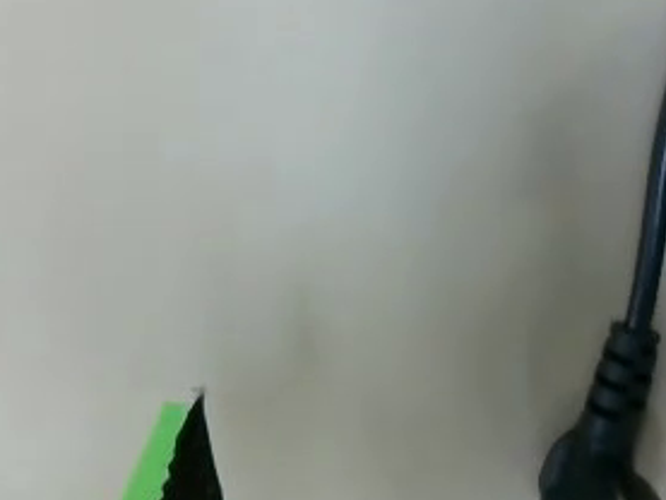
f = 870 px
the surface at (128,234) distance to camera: 235 mm
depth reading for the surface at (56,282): 243 mm
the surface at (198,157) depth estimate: 226 mm
